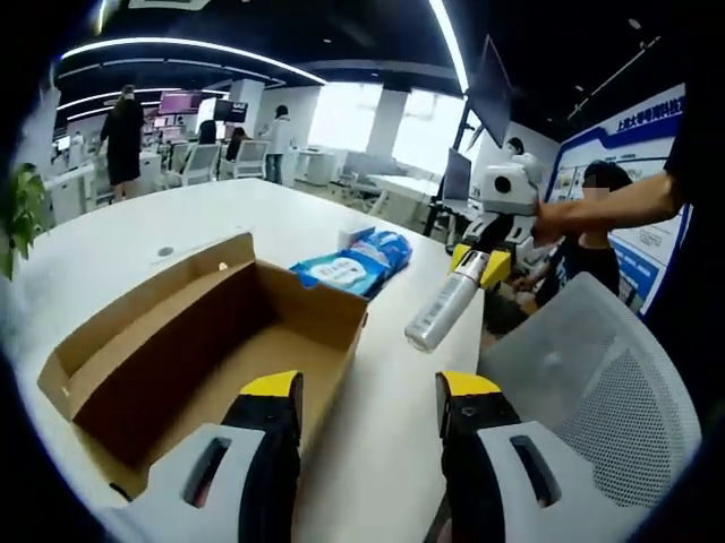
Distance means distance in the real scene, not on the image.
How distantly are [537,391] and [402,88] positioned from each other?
5460 mm

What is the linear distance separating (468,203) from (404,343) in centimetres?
95.7

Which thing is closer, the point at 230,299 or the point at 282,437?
the point at 282,437

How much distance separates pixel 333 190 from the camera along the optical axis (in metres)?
4.361

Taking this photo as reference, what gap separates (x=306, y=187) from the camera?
4.210 metres

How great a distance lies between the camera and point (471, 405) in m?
0.076

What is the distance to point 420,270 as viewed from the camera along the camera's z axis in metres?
0.574

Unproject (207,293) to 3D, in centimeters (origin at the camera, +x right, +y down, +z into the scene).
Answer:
(-16.6, 2.5, 20.1)

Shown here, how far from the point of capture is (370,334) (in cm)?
34.2

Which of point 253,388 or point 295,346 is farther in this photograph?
point 295,346

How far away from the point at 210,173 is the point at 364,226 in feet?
8.305

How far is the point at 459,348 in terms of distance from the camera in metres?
0.353

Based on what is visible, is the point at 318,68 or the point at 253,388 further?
the point at 318,68

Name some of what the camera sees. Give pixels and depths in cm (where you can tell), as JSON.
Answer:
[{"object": "white table", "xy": [147, 232]}, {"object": "grey mesh chair", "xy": [599, 385]}, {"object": "open brown cardboard shoe box", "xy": [214, 339], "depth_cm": 21.9}]

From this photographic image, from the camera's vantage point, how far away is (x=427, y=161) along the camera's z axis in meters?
4.419

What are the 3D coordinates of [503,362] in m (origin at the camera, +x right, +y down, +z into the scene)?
(0.194, 0.137, 0.294)

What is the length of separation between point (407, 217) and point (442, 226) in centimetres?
40.6

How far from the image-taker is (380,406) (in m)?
0.238
